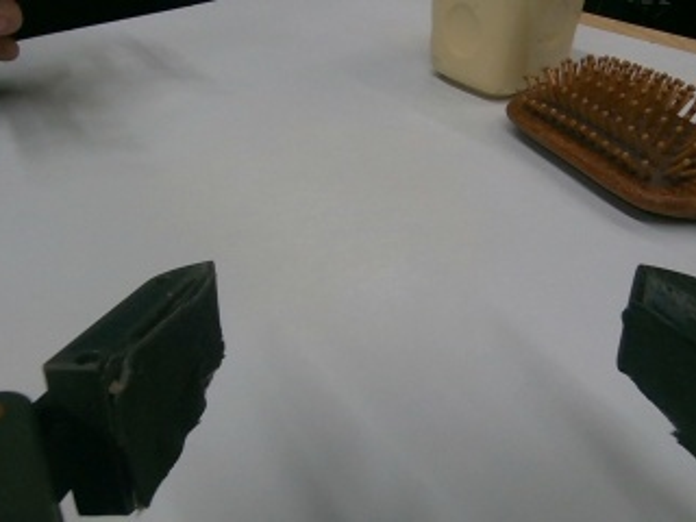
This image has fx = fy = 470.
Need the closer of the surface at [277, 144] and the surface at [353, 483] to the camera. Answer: The surface at [353, 483].
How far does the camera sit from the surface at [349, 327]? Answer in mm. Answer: 188mm.
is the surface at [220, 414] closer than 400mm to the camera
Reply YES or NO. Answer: YES.
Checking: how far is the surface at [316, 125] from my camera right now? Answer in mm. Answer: 313mm.
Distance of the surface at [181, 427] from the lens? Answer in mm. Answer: 77mm.
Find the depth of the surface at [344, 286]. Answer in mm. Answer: 205mm.
